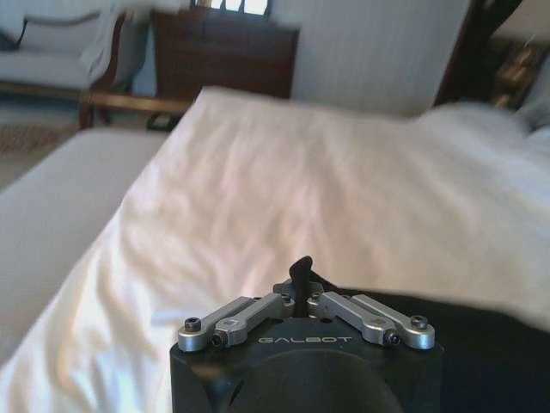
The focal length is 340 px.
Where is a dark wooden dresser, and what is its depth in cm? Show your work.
Location: (204, 46)
Endpoints: (155, 54), (294, 51)
Apparent size = √((294 - 155)² + (54 - 51)²) = 139 px
Real size ≈ 107.3 cm
Distance = focal length × real size / apparent size = 340 × 107.3 / 139 = 262.5 cm
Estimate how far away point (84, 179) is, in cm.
106.1
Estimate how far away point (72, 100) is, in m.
2.880
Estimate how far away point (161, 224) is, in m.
0.617
